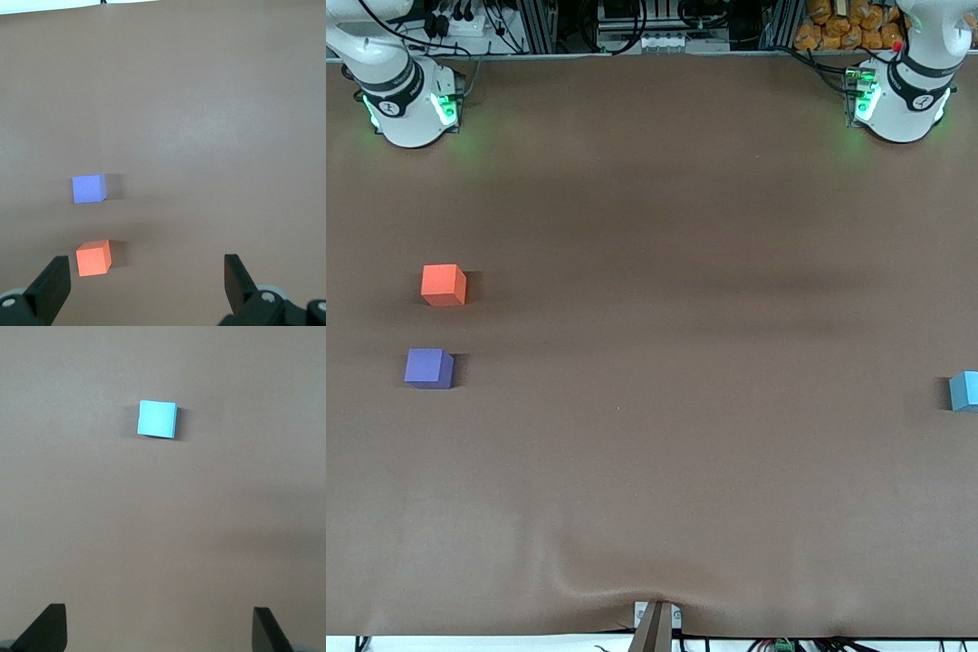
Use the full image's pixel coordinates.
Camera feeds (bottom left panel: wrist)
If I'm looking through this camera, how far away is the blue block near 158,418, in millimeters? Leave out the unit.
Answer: 554
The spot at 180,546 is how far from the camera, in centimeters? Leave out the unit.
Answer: 64.4
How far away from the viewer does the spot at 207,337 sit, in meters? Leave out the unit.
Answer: 0.586
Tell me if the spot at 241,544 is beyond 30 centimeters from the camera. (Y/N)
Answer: Y
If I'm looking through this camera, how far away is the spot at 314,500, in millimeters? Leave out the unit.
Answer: 606
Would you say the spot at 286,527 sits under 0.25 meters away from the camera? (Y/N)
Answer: N
